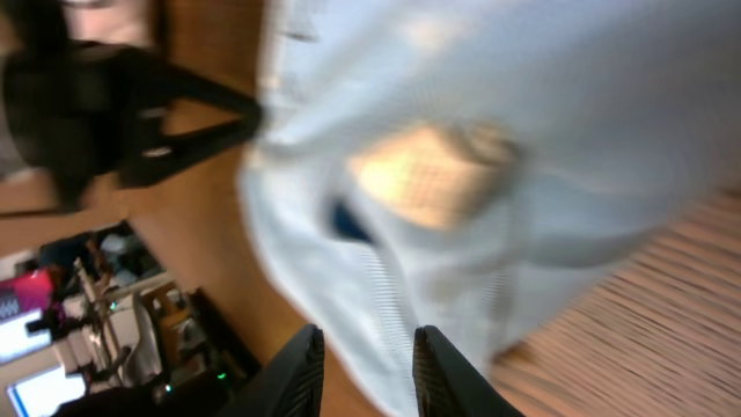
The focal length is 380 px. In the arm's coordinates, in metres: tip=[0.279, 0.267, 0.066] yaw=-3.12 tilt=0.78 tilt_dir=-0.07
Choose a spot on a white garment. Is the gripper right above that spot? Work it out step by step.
White garment: at (603, 77)
Spot straight below the gripper: (497, 253)
Error right in the image: about 0.021 m
Error up in the image: about 0.064 m
Image right, in the arm's axes = (cos(yaw), sin(yaw)) = (cos(-3.12), sin(-3.12)) = (-1.000, -0.022)
Image up, in the arm's axes = (-sin(yaw), cos(yaw)) = (0.022, -1.000)
Move = error right * image right + error up * image up = 0.021 * (-1.000, -0.022) + 0.064 * (0.022, -1.000) = (-0.020, -0.064) m
Target = tip + move = (0.279, 0.267) + (-0.020, -0.064) = (0.259, 0.203) m
Length of the move = sqrt((-0.020)^2 + (-0.064)^2) = 0.067 m
Lined up (within 0.02 m)? 0.067 >= 0.02, so no
